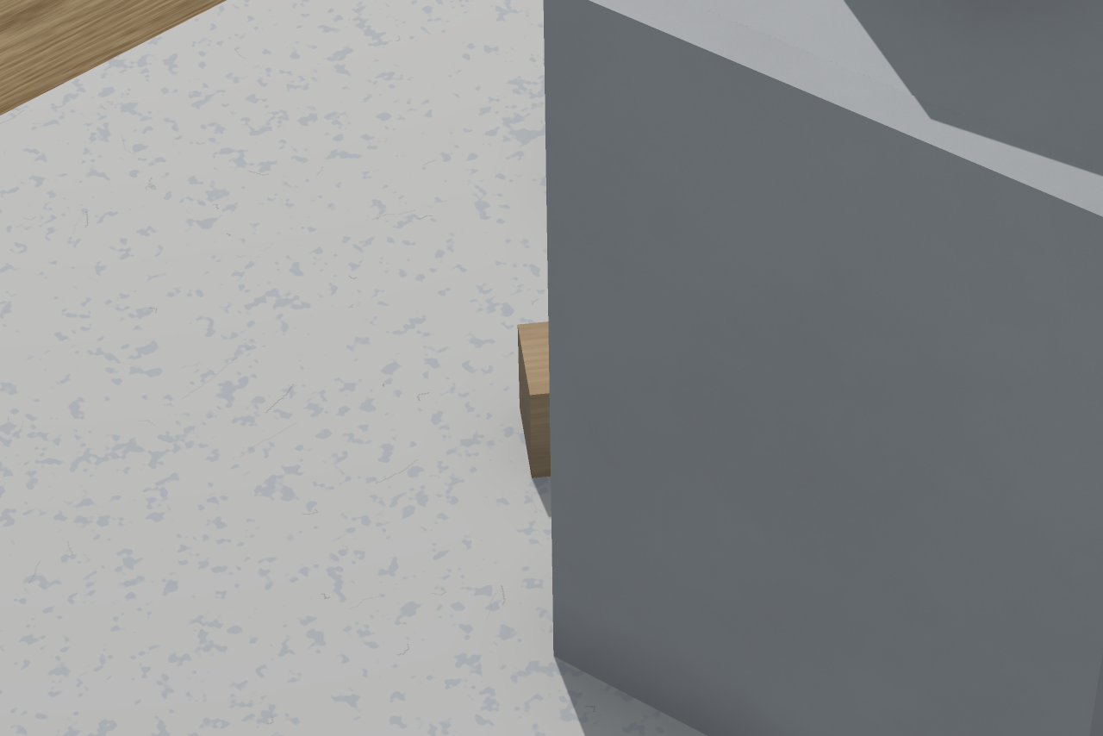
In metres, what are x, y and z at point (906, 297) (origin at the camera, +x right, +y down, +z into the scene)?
(0.106, -0.021, 1.014)

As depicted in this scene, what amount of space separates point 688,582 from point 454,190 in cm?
31.1

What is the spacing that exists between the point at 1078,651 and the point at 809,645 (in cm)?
11.3

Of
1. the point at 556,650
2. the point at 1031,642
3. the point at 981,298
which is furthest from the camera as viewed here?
the point at 556,650

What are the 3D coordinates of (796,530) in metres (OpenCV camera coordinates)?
(0.080, 0.053, 1.114)

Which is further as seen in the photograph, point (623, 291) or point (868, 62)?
point (623, 291)

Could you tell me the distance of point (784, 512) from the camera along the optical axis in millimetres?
1111

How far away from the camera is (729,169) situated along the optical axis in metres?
1.025

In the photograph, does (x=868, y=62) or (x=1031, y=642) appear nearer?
(x=868, y=62)

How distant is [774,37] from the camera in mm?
1003

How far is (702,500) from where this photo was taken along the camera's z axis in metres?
1.133

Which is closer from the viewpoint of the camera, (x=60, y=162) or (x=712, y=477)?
(x=712, y=477)

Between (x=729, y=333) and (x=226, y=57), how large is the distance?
47.8 cm

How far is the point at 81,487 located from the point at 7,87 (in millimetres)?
1439

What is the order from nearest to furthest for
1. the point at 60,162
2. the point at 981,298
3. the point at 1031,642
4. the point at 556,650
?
1. the point at 981,298
2. the point at 1031,642
3. the point at 556,650
4. the point at 60,162

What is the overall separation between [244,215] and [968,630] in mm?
441

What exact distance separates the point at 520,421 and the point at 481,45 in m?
0.231

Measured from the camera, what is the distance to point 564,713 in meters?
1.225

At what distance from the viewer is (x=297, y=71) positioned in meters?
1.481

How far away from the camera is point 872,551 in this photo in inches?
43.18

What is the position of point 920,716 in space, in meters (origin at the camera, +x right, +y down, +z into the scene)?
(0.123, 0.117, 1.136)

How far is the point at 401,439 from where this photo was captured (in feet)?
4.339

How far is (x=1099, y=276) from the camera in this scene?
961 millimetres
